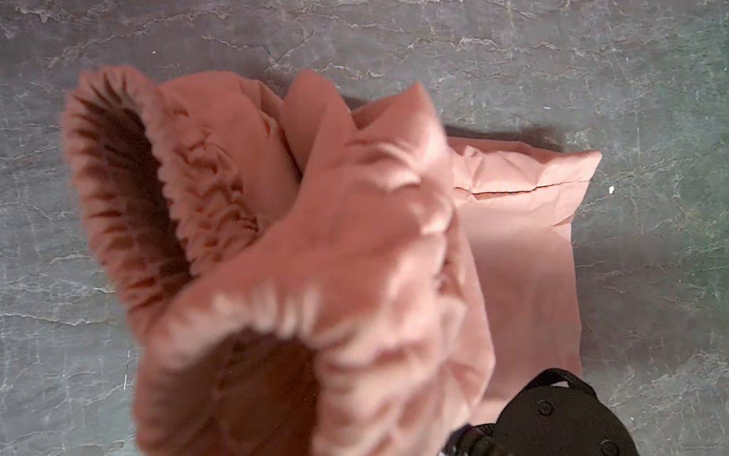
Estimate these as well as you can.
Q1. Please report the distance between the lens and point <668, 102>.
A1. Close to 47 cm.

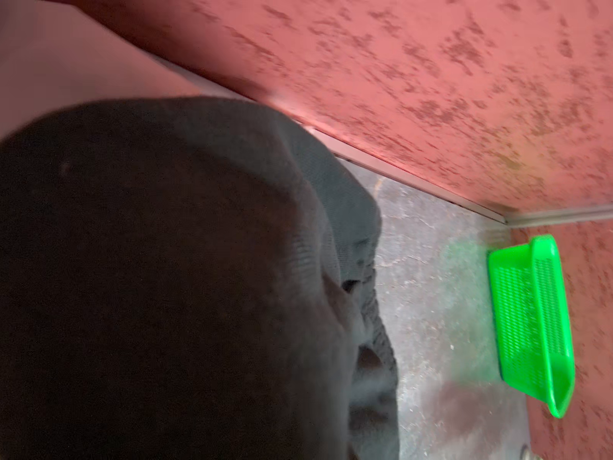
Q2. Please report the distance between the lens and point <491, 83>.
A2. Close to 28 cm.

